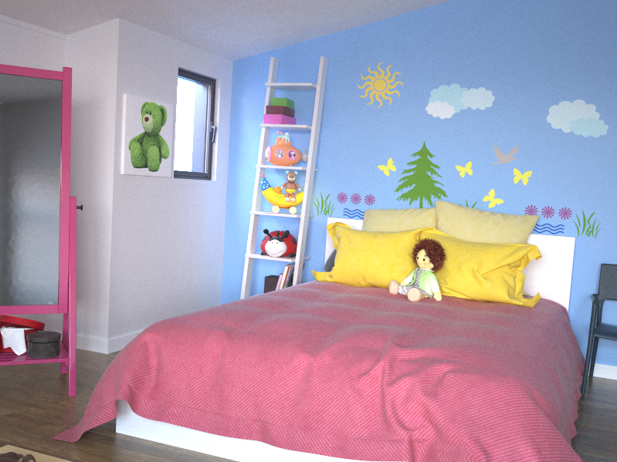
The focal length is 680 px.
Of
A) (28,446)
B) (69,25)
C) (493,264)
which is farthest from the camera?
(69,25)

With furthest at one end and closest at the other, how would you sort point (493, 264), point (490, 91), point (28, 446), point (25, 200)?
point (490, 91) → point (493, 264) → point (25, 200) → point (28, 446)

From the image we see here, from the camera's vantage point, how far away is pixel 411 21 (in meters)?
4.32

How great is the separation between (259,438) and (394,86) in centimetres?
270

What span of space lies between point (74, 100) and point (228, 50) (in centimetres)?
115

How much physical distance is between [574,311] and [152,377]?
2.58m

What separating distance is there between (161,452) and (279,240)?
2.03 meters

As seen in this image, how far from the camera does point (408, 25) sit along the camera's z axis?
170 inches

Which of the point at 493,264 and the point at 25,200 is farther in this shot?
the point at 493,264

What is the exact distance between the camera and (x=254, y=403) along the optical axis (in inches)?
93.3

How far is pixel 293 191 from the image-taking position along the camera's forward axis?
14.6ft

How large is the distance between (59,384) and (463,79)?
9.39ft

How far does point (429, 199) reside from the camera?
4311 mm

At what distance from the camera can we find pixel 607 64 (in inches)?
152

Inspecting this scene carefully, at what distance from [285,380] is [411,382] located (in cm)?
45

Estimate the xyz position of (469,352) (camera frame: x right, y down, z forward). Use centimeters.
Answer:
(57, 43, 239)

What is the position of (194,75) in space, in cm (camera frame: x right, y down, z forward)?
(-74, -101, 450)

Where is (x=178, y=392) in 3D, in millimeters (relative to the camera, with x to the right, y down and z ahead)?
(-470, 586, 2483)

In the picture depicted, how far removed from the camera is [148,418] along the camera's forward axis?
2.48 m

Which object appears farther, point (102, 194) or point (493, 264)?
point (102, 194)

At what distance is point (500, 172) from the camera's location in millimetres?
4129

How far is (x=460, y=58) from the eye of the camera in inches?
165

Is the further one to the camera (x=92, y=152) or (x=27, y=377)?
(x=92, y=152)
